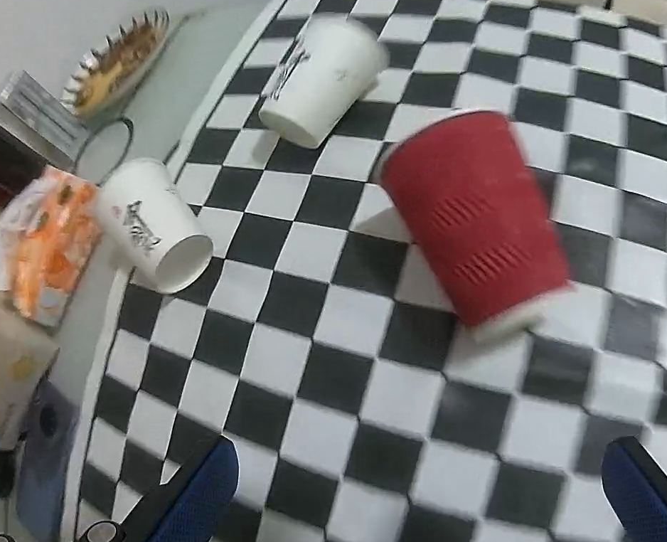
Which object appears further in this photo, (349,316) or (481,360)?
(349,316)

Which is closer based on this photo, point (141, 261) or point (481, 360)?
point (481, 360)

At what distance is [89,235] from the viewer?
37.8 cm

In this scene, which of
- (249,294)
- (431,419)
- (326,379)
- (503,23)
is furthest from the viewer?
(503,23)

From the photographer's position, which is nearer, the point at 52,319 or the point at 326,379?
the point at 326,379

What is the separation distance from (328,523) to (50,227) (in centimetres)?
34.7

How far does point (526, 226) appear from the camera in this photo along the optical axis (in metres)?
0.202

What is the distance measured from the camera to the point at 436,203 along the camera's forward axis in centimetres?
21.6

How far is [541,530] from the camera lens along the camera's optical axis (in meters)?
0.201

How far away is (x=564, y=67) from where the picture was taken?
12.02 inches

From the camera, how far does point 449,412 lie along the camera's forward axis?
24.4cm

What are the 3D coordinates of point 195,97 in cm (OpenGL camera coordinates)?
(-15.1, 18.2, -42.2)

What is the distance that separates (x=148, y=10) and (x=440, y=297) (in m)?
0.558

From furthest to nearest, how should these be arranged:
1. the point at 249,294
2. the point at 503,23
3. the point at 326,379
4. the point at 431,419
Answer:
the point at 503,23, the point at 249,294, the point at 326,379, the point at 431,419

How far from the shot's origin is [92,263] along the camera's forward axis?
0.386 metres

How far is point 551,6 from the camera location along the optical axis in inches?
13.19

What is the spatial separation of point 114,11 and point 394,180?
60.9cm

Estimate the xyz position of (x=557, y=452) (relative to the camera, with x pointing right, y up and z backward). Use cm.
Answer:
(12.8, -10.6, -21.5)

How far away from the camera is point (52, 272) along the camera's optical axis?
1.146 ft

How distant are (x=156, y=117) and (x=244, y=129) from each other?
13.5 cm

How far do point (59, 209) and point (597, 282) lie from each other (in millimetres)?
447

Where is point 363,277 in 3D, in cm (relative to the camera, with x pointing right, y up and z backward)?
(1.9, -0.4, -29.0)

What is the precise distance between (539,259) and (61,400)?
1.327ft
